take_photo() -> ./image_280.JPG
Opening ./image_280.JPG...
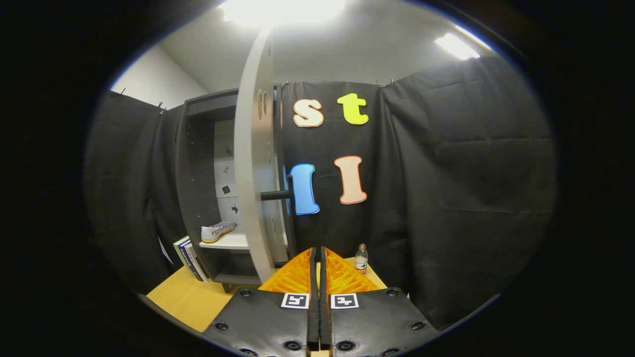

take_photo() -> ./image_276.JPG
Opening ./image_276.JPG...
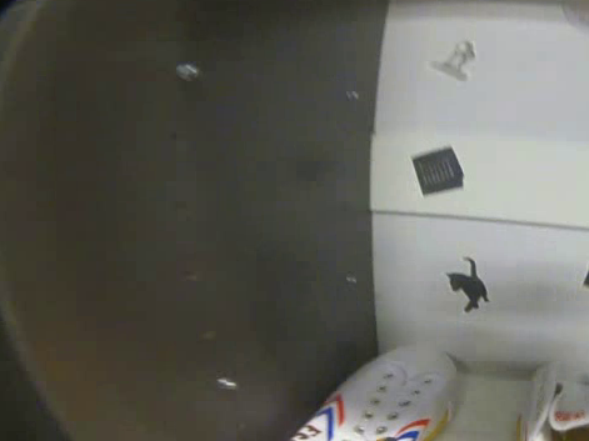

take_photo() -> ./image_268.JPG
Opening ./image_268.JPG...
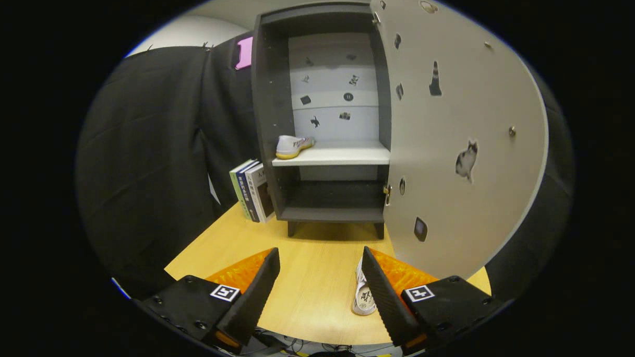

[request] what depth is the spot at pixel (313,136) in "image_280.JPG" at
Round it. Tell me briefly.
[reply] The camera is 0.88 m from the spot at pixel (313,136) in "image_280.JPG".
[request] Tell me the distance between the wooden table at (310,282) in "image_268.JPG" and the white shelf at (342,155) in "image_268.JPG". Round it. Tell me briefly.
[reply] That's roughly 0.40 m.
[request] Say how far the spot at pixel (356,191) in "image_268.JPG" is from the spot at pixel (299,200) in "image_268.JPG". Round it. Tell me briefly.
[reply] It comes to 0.21 m.
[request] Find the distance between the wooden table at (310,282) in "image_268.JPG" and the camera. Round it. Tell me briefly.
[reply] It's about 0.37 m away.
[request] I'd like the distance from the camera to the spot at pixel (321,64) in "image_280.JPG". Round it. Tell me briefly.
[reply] 1.01 m.
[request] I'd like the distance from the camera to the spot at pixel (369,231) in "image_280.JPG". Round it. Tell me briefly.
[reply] The spot at pixel (369,231) in "image_280.JPG" sits about 0.94 m away.
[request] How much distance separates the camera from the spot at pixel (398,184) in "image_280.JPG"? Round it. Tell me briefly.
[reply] That's 0.92 m.
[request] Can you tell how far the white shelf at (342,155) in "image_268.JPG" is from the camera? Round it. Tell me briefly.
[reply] Roughly 0.46 m.
